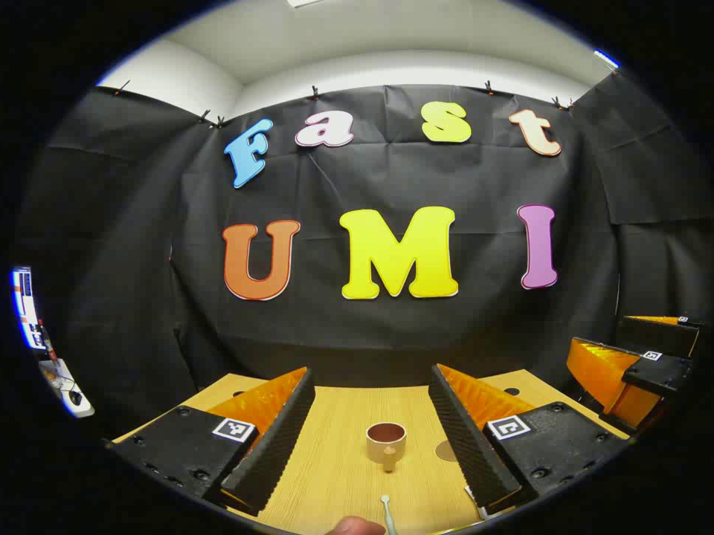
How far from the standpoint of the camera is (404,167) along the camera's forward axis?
677 millimetres

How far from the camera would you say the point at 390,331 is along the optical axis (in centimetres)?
63.5

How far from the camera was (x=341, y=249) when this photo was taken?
0.678m

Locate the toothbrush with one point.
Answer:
[388,517]

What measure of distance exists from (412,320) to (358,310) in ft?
0.507

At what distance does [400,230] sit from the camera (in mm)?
662

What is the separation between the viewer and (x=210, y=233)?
2.332ft

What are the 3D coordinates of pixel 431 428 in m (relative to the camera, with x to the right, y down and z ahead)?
(0.158, 0.411, 0.400)

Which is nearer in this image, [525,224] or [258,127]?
[525,224]

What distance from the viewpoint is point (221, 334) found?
26.57 inches

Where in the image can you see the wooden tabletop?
[333, 475]

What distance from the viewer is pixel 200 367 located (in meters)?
0.663

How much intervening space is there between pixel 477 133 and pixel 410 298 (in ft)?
2.331

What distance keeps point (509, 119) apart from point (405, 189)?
615mm

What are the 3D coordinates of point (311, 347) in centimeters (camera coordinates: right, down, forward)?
(-13.6, 26.2, 65.0)

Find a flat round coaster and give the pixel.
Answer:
[446,450]

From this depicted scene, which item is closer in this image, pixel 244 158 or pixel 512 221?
pixel 512 221

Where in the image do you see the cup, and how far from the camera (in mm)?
(386,443), 286 mm

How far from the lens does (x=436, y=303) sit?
63.1 cm

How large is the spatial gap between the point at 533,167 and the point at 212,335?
1.301 m
